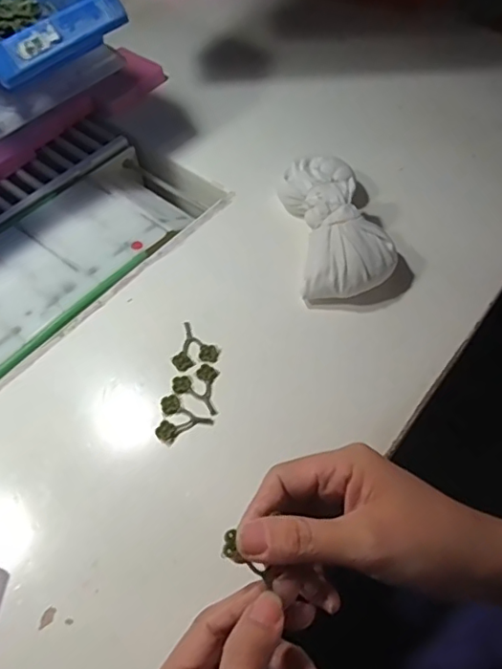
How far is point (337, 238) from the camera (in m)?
0.456
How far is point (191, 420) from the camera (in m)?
0.391
